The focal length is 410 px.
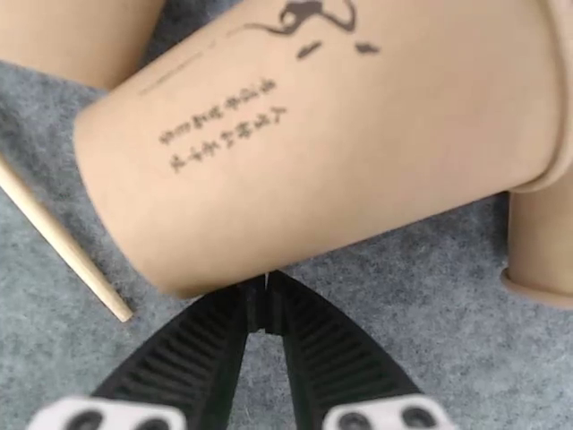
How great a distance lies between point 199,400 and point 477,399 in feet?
0.395

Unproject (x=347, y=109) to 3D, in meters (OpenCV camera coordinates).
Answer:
(0.012, -0.018, 0.073)

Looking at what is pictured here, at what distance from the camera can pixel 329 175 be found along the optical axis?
3.05 inches

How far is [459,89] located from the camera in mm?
70

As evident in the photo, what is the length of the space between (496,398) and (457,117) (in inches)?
5.02

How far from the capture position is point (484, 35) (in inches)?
2.67

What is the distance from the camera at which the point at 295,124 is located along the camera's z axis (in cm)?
7.5

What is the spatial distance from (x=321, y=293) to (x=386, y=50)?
0.089 m

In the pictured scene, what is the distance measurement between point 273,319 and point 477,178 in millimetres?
64

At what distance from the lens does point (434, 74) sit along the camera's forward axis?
7.0cm

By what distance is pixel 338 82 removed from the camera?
0.072 meters

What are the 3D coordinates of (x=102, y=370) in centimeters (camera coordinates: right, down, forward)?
(-5.9, 5.2, 13.4)

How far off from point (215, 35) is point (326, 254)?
0.268 feet

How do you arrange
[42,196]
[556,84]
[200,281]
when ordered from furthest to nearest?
[42,196] → [200,281] → [556,84]

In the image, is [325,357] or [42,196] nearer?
[325,357]

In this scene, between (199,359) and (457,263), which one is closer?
(199,359)

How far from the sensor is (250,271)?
0.321 ft

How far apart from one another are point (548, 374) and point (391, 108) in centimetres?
13.8

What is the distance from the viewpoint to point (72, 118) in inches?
4.87

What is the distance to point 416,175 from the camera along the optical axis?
0.077 metres

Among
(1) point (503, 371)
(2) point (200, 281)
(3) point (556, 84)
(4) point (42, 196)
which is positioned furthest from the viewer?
(1) point (503, 371)

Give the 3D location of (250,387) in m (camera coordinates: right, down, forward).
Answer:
(-0.011, 0.060, 0.138)

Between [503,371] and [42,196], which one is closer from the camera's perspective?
[42,196]
